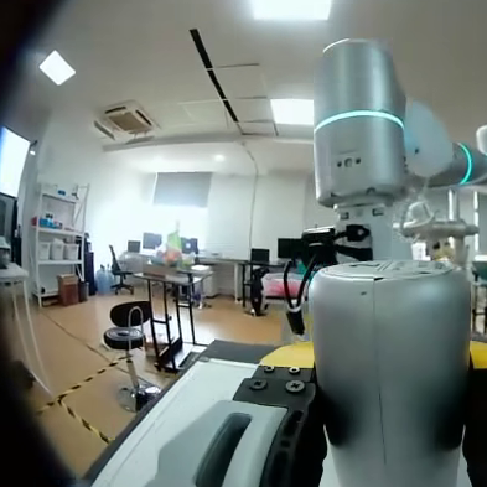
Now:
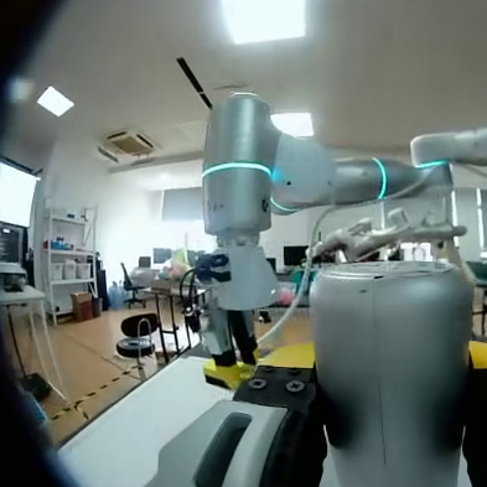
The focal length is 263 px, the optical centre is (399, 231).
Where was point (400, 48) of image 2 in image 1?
[423, 43]
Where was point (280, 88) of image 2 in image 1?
[293, 72]
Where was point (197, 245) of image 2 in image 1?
[189, 233]
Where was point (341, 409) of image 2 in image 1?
on the gripper
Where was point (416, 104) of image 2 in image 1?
[428, 101]
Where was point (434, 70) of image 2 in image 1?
[452, 67]
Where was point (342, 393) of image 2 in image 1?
on the gripper
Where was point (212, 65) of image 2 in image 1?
[226, 40]
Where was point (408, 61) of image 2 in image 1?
[428, 56]
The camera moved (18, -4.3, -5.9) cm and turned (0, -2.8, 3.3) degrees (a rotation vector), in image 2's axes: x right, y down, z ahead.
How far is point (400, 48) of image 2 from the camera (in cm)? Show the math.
Match in image 1: (423, 43)
Lens distortion: too large to triangulate
Depth by eye ≈ 180.2 cm
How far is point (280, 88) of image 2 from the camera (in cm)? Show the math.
Match in image 1: (293, 72)
Lens distortion: too large to triangulate
Depth by eye ≈ 216.4 cm
